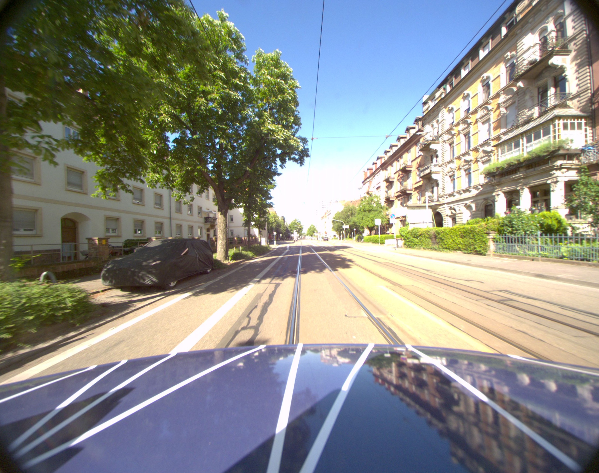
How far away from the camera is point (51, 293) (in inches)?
168

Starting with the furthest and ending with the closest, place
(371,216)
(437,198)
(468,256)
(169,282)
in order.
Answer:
(371,216), (437,198), (468,256), (169,282)

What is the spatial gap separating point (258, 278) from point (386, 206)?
34829 mm

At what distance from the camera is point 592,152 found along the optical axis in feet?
39.0

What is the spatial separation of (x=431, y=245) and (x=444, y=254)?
289cm

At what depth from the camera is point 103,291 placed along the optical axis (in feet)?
19.8

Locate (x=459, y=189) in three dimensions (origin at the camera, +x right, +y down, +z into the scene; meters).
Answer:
(17.08, -5.31, 22.63)

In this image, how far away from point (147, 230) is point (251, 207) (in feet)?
34.8

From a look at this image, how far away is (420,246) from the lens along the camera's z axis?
769 inches

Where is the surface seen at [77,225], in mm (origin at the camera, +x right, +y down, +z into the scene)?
(-15607, -958, 14700)

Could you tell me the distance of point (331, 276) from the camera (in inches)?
337

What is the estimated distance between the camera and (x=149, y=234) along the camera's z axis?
2083 cm

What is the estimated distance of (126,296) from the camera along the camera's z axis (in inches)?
261

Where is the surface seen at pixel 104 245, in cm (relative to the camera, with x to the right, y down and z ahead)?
(-905, 29, 969)

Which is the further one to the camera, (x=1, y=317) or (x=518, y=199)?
(x=518, y=199)

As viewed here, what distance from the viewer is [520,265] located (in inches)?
386

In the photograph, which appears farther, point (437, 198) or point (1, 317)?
point (437, 198)

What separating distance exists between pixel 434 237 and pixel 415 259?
454cm

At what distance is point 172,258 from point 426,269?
1059cm

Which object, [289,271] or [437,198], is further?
[437,198]

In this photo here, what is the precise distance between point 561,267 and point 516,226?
294cm

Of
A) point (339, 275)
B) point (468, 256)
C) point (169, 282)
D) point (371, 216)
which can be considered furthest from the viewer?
point (371, 216)

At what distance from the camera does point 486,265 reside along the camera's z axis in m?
10.1
